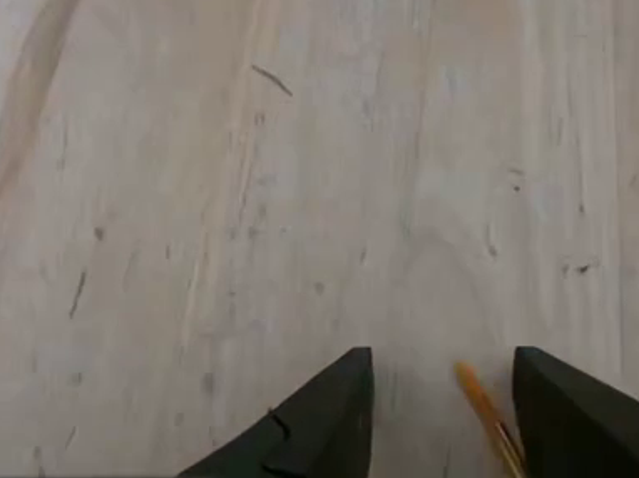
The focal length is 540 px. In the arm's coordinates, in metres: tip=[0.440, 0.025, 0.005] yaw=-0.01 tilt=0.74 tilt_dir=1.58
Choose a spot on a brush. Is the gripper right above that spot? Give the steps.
Brush: at (495, 440)
Going straight down, the gripper lands at: (440, 370)
Gap right in the image ≈ 0.011 m
Gap up in the image ≈ -0.014 m
Image right, in the arm's axes = (cos(yaw), sin(yaw)) = (cos(-0.01), sin(-0.01)) = (1.000, -0.010)
Image up, in the arm's axes = (-sin(yaw), cos(yaw)) = (0.010, 1.000)
Move = gap right × image right + gap up × image up = 0.011 × (1.000, -0.010) + (-0.014) × (0.010, 1.000) = (0.011, -0.014) m
Target = tip + move = (0.440, 0.025) + (0.011, -0.014) = (0.451, 0.011) m
Distance to move = √(0.011² + (-0.014)²) = 0.018 m
Lined up (within 0.02 m)? 0.018 < 0.02, so yes
